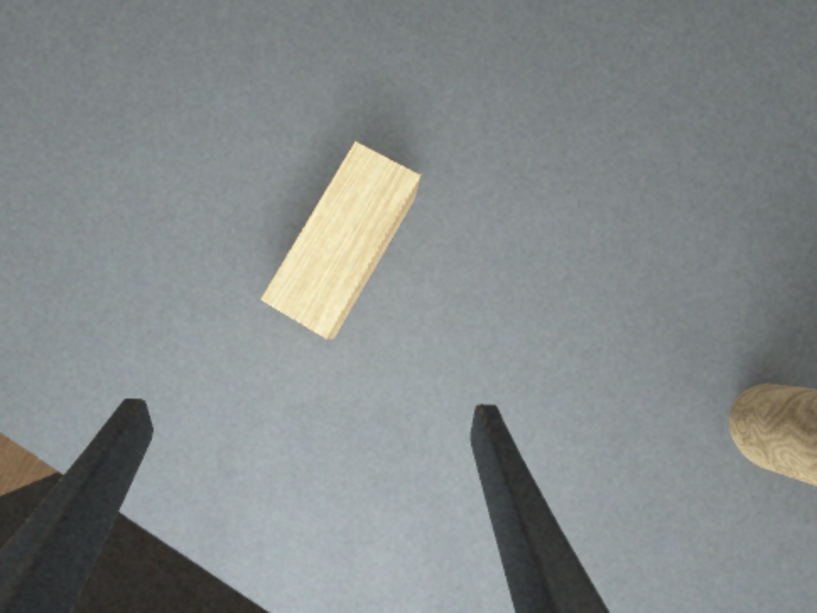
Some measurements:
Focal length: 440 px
<question>How far away does the cylinder at (816, 438) sit from the point where this was shot?</question>
<answer>6.6 inches.</answer>
<question>gap between jaw tips and the block at (343, 240)?</question>
<answer>4.0 inches.</answer>
<question>Give me the fingertip distance to point (799, 362).</question>
<answer>9.8 inches.</answer>
<question>The cylinder at (816, 438) right of the gripper?</question>
<answer>Yes.</answer>
<question>Which one, up or down in the camera frame, makes the tool point straight at the cylinder at (816, 438)?</question>
<answer>Down.</answer>
